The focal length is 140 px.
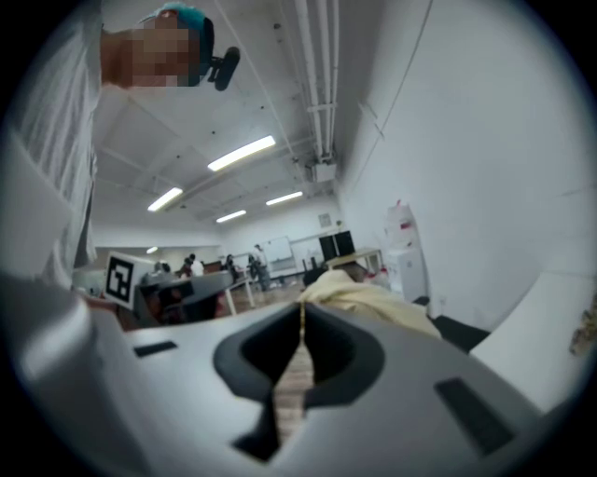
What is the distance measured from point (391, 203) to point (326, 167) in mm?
2116

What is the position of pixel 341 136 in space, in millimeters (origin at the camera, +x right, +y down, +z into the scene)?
(838, -2069, 2548)

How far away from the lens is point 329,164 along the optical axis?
312.1 centimetres

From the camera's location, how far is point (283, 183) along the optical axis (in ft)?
15.656

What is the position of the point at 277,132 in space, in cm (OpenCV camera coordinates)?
(-54.1, -224.5, 267.1)

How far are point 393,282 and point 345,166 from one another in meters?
2.774

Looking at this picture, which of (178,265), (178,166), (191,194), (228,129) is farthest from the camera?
(178,265)

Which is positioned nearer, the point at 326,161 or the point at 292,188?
the point at 326,161

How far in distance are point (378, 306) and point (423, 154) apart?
127.5 centimetres

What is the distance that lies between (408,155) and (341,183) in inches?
122.51

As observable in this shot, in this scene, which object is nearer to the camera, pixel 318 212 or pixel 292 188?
pixel 292 188

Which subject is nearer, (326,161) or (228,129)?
(228,129)

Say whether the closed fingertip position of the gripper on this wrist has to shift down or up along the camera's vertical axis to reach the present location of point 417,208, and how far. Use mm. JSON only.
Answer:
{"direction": "up", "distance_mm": 305}

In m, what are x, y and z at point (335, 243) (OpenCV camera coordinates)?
(0.682, 0.189, 2.821)

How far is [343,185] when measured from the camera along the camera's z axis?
12.699 feet

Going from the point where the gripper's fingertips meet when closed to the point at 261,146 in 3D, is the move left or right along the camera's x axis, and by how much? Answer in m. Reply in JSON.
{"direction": "left", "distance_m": 0.640}

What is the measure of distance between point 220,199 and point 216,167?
9.834 ft

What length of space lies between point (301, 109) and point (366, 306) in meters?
3.242

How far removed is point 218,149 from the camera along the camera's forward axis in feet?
8.664

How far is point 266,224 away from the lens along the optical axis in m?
5.639

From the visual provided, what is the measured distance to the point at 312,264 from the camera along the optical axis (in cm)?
529.2

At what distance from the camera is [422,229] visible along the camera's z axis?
1.116 metres

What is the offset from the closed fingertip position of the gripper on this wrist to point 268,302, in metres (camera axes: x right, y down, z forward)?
(-0.905, 1.779, 3.395)

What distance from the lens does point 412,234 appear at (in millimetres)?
1227

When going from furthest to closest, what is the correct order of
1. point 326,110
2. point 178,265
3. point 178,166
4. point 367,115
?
point 178,265 → point 178,166 → point 326,110 → point 367,115

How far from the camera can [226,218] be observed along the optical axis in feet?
16.650

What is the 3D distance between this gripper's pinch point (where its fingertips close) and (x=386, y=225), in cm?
158.3
